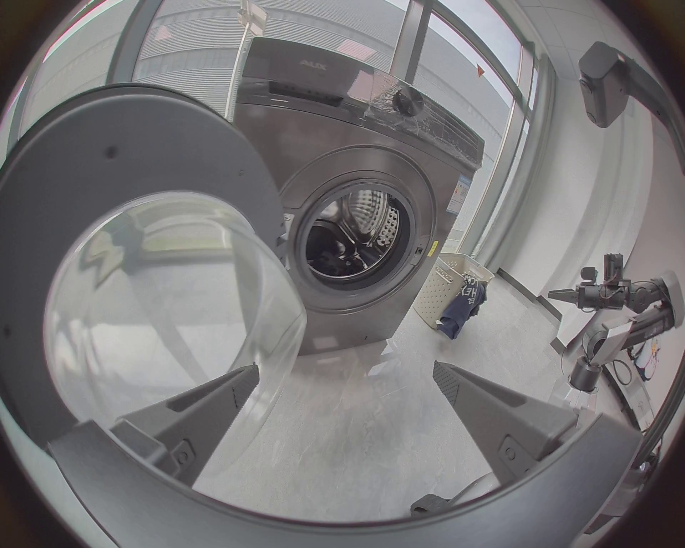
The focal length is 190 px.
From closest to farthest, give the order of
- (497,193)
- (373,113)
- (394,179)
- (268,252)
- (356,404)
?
(268,252)
(373,113)
(394,179)
(356,404)
(497,193)

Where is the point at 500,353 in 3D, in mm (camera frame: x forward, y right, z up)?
(865, 966, -487)

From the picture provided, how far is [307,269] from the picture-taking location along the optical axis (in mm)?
437

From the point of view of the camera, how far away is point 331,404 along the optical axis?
1.768ft

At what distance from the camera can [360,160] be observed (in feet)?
1.062

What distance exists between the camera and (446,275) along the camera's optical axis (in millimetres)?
824

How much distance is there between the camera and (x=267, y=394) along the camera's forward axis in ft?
0.737

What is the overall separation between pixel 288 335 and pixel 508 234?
8.262 feet

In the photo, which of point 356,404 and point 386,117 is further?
point 356,404

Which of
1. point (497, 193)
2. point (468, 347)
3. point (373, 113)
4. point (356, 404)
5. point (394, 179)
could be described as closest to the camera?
point (373, 113)

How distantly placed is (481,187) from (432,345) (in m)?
1.828

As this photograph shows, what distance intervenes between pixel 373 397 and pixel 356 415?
0.299ft

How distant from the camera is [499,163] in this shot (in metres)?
1.378

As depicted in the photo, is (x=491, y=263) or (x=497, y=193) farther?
(x=491, y=263)

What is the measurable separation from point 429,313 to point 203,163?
41.72 inches

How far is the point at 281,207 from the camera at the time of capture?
0.274 meters

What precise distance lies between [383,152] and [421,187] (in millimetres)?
139

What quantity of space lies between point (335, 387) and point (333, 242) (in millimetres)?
541

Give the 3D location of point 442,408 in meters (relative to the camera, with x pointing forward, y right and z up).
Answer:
(0.571, 0.393, -0.528)

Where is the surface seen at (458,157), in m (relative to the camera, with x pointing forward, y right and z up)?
(0.366, 0.288, 0.287)

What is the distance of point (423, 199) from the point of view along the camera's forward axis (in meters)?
0.426

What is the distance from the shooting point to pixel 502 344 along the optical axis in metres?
0.938

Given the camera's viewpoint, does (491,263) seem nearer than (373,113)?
No
